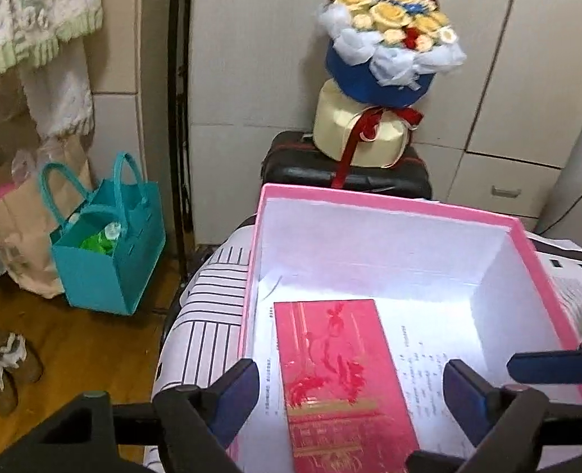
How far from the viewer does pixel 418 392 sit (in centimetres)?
29.5

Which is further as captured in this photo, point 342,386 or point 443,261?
point 443,261

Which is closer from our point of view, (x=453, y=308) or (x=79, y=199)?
(x=453, y=308)

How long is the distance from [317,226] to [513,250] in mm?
157

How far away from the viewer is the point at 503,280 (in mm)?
311

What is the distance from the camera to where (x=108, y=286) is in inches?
33.69

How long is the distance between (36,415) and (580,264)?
3.972ft

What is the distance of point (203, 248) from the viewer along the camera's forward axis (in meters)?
1.230

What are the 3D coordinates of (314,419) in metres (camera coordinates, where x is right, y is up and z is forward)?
(0.014, -0.126, 0.271)

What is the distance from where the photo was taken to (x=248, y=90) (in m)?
0.925

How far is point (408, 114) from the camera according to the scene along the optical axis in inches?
29.58

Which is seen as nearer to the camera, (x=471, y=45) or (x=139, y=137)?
(x=471, y=45)

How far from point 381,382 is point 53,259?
2.616ft

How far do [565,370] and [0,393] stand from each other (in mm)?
1164

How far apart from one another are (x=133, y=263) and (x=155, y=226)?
0.474 ft

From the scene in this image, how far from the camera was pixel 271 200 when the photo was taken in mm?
303

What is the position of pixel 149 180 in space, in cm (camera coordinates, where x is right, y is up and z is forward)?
(-42.2, 16.8, 118.8)

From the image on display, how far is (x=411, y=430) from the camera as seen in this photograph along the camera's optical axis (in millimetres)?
267

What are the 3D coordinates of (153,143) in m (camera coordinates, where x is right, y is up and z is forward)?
(-0.407, 0.275, 1.170)

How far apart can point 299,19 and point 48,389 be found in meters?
1.086

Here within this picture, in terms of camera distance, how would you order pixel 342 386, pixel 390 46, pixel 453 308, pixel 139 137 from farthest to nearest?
pixel 139 137 → pixel 390 46 → pixel 453 308 → pixel 342 386

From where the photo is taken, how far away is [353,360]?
311 millimetres

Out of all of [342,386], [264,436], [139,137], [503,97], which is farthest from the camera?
[139,137]
